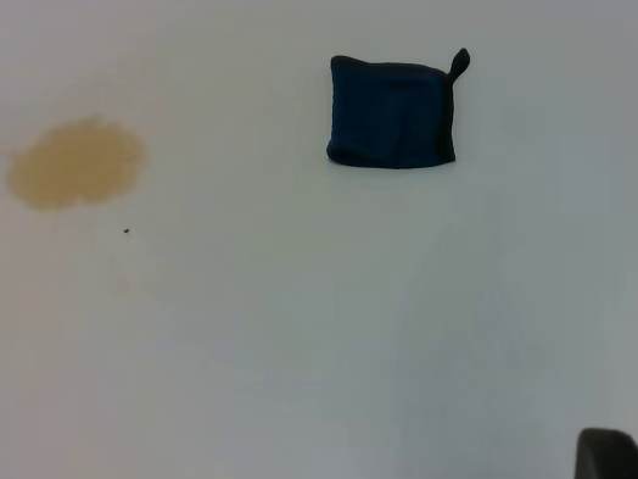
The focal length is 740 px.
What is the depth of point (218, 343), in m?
0.524
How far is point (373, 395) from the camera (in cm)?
50.1
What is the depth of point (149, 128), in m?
0.634
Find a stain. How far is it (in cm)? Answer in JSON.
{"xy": [76, 162], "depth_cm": 61.4}
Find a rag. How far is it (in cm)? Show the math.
Pixel: (390, 115)
Edges: (331, 104), (454, 110)
Apparent span = √((454 − 331)² + (110 − 104)²) = 123 px
Actual span ≈ 10.6 cm
Distance = focal length × actual span / apparent span = 740 × 10.6 / 123 = 63.8 cm
